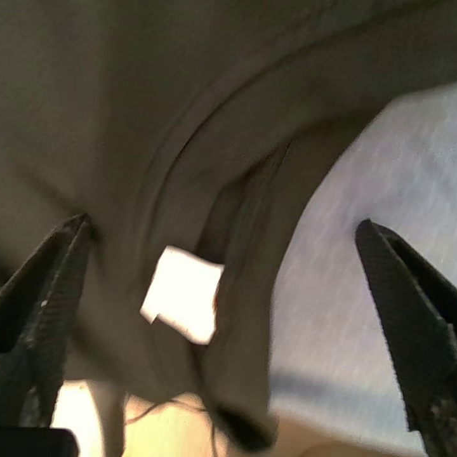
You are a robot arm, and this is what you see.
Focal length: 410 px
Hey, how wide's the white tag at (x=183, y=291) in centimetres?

2.1 centimetres.

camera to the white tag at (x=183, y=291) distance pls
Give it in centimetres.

12.9 centimetres.

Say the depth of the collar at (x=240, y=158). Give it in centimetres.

10.4 centimetres.

